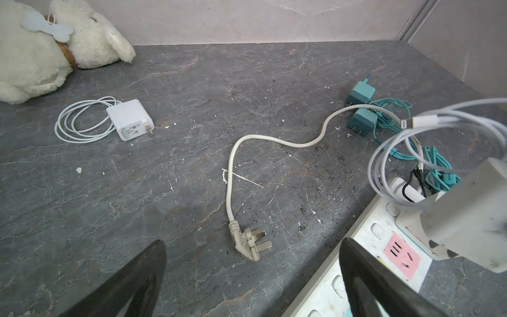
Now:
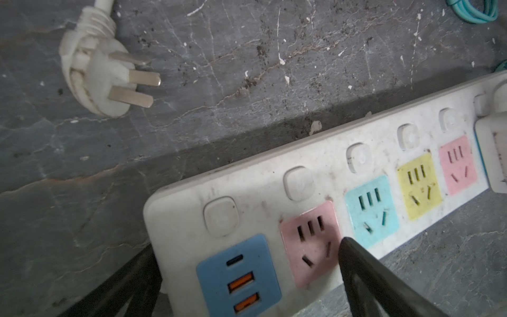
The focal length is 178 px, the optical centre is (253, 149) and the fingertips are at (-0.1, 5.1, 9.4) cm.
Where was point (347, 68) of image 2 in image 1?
[348, 206]
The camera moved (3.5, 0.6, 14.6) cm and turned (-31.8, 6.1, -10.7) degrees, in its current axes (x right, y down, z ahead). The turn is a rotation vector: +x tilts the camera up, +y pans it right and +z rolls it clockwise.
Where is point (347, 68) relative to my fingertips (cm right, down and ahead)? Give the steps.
Same point in image 1: (348, 206)
Lens distortion: small, but non-square pixels can throw off triangulation
Depth by eye ≈ 14.3 cm
Right of the camera ≈ 7.5 cm
Down from the camera ≈ -6.1 cm
From the fingertips = (right, down, depth) - fingertips = (7.5, -6.1, 14.3) - (-0.1, 5.1, 9.4) = (7.6, -11.2, 4.9) cm
If I closed now, would that point be between the fingertips? no
